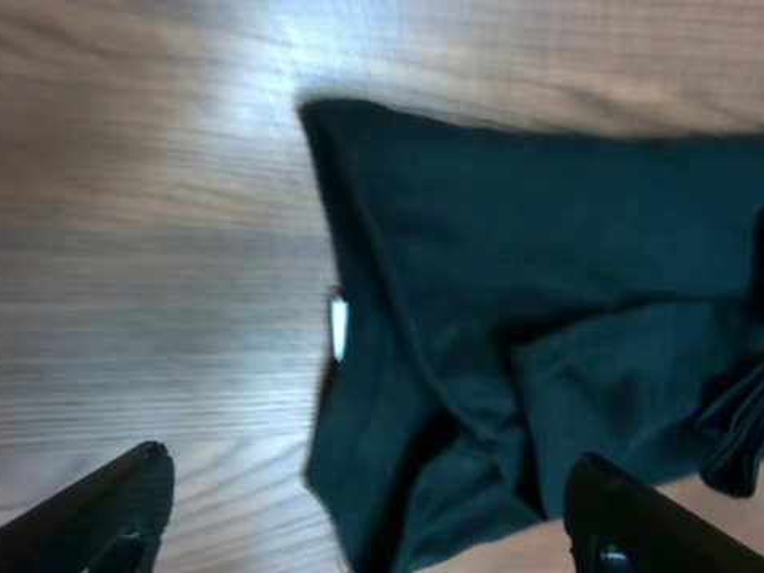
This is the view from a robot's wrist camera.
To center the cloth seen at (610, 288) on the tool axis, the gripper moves 110mm to the right and 33mm down.
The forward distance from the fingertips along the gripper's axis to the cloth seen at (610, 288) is 143mm.
